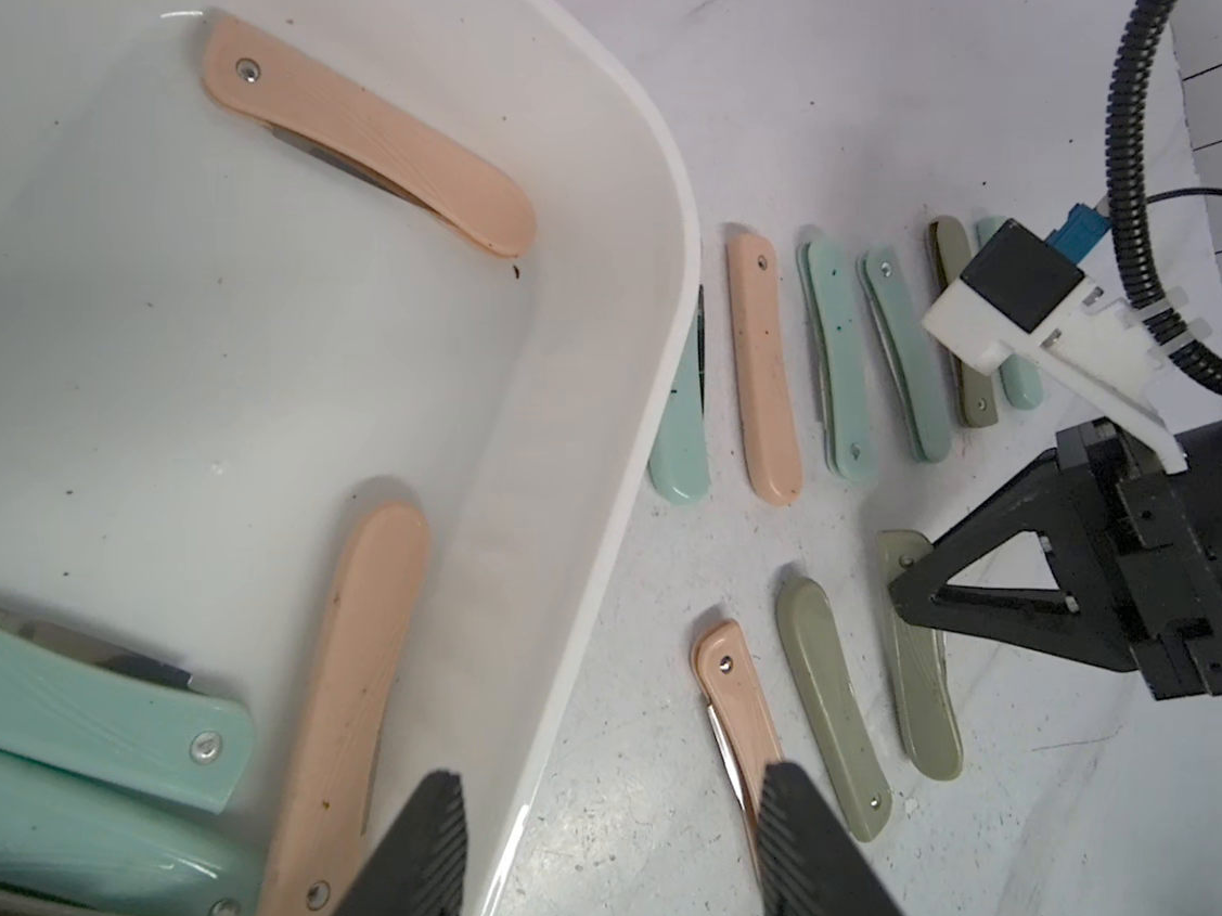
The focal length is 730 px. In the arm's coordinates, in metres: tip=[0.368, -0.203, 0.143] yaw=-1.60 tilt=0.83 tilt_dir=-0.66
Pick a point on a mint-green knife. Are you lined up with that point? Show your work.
Mint-green knife: pixel (24, 685)
Going straight down, the gripper lands at: (350, 660)
Offset right in the picture ≈ -0.067 m
Offset up in the picture ≈ 0.000 m
Picture right, in the arm's axes = (cos(yaw), sin(yaw)) = (cos(-1.60), sin(-1.60)) = (-0.029, -1.000)
Picture up, in the arm's axes = (-sin(yaw), cos(yaw)) = (1.000, -0.029)
Move = offset right × picture right + offset up × picture up = -0.067 × (-0.029, -1.000) + 0.000 × (1.000, -0.029) = (0.002, 0.067) m
New position = tip + move = (0.368, -0.203) + (0.002, 0.067) = (0.370, -0.136) m
Length of the move = √(0.002² + 0.067²) = 0.067 m
Lined up (within 0.02 m)? 0.067 ≥ 0.02, so no
